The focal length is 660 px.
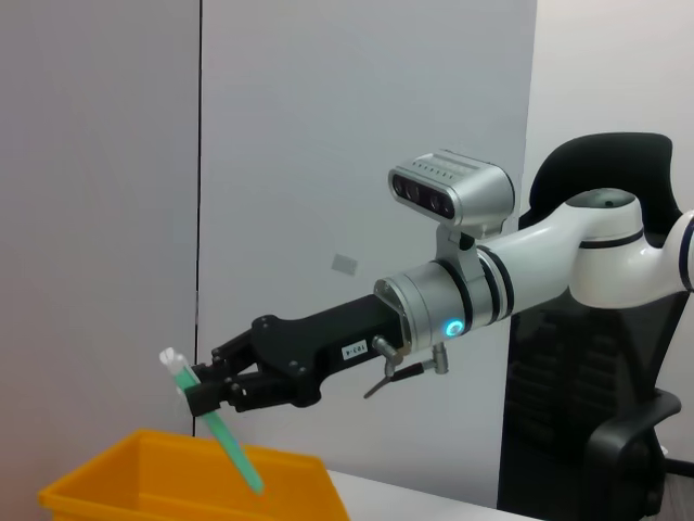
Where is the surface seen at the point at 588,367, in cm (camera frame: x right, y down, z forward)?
(60.9, 25.5, 162.9)

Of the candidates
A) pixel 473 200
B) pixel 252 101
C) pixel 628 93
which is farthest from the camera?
pixel 628 93

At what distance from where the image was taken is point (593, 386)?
1598mm

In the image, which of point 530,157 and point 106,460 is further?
point 530,157

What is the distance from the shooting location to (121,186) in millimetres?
701

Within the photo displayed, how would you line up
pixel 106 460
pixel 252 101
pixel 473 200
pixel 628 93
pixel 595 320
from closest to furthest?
pixel 473 200
pixel 106 460
pixel 252 101
pixel 595 320
pixel 628 93

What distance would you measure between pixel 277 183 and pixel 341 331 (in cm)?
41.6

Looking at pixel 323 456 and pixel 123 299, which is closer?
pixel 123 299

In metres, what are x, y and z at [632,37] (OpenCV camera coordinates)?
(0.941, -0.725, 2.140)

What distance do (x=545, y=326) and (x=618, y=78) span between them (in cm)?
94.9

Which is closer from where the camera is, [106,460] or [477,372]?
[106,460]

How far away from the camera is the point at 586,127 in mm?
2219

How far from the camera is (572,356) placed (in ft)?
5.476

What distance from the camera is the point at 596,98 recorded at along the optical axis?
2199 millimetres

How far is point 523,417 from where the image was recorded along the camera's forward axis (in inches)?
68.28

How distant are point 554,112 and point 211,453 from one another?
77.13 inches

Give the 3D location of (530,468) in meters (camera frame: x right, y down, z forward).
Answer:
(0.485, 0.521, 1.689)

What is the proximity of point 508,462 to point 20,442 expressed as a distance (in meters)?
1.420

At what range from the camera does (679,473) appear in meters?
2.676

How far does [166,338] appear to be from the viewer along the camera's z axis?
808 mm

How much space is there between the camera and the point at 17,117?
0.564 m

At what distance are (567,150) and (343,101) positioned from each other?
112.1 centimetres

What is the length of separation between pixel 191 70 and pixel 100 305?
31.4 cm
